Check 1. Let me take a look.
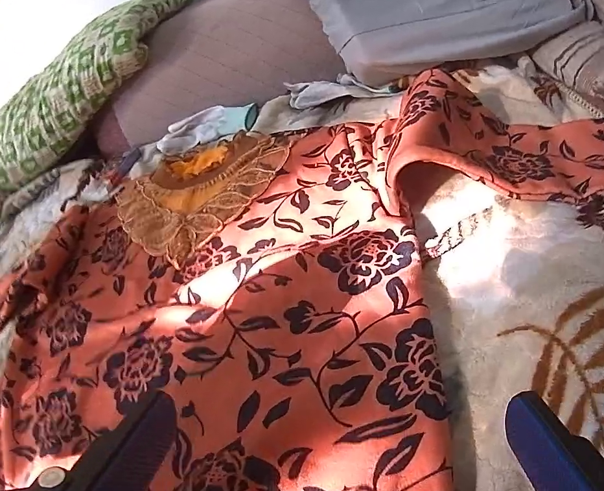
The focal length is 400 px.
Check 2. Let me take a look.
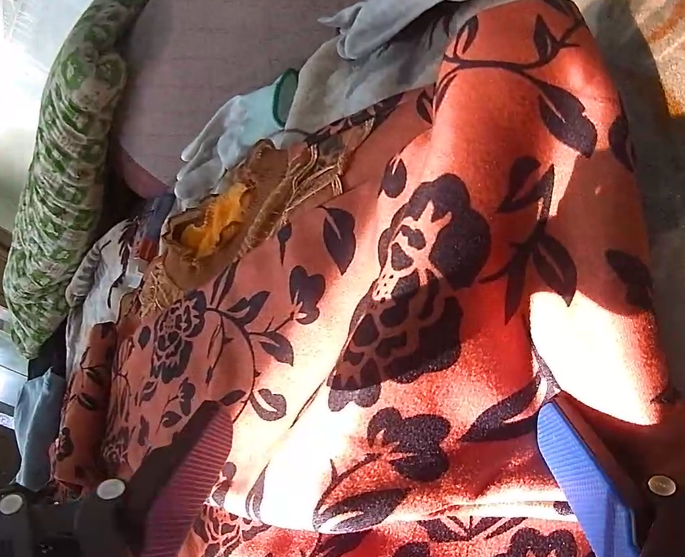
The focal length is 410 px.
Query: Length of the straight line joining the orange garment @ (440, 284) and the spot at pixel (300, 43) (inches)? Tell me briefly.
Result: 11.9 inches
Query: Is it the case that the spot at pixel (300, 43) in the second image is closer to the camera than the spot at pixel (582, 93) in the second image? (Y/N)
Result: N
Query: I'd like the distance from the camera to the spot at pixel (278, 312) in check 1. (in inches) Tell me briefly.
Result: Estimated at 11.8 inches.
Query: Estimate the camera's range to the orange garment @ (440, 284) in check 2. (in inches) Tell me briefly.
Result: Roughly 4.1 inches from the viewpoint.
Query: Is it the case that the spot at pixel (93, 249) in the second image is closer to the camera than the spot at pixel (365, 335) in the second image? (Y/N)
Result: N
